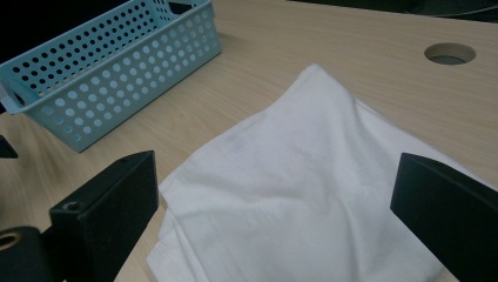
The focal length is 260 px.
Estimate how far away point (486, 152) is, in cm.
21.1
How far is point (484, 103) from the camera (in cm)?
24.4
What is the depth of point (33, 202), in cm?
29.5
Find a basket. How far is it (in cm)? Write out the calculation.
Position in the image: (116, 65)
Endpoints: (26, 114), (214, 22)
Size in pixels = sqrt((214 - 26)^2 + (114 - 22)^2) = 209 px
Actual size: about 27.3 cm
Distance from the camera = focal length * actual size / size in pixels = 260 * 27.3 / 209 = 34.0 cm
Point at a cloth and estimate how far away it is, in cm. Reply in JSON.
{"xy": [304, 176], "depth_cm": 21.4}
